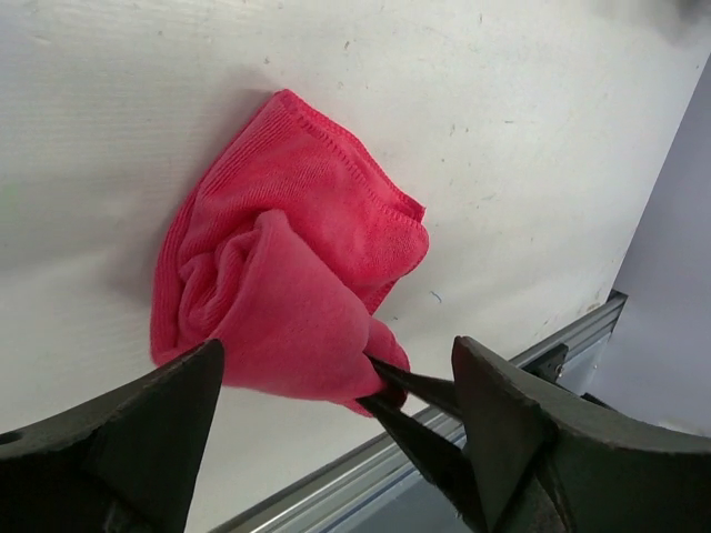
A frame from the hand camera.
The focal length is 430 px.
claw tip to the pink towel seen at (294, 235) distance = 6.3 cm.
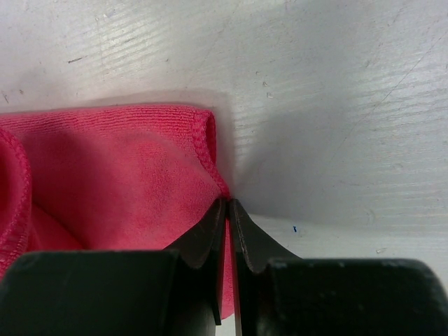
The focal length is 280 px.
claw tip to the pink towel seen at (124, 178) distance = 5.9 cm.
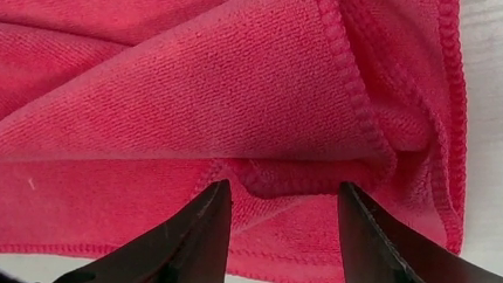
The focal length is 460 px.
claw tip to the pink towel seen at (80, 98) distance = 7.3 cm.
